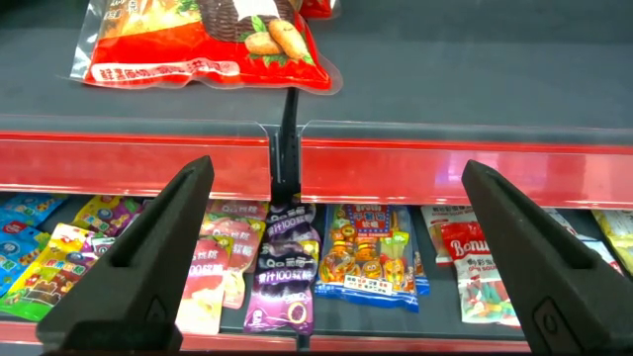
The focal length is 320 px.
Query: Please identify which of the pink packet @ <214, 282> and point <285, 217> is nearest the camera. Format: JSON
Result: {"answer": "pink packet @ <214, 282>"}
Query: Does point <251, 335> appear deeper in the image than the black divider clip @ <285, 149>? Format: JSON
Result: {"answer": true}
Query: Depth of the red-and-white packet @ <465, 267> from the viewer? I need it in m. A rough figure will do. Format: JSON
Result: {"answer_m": 0.56}
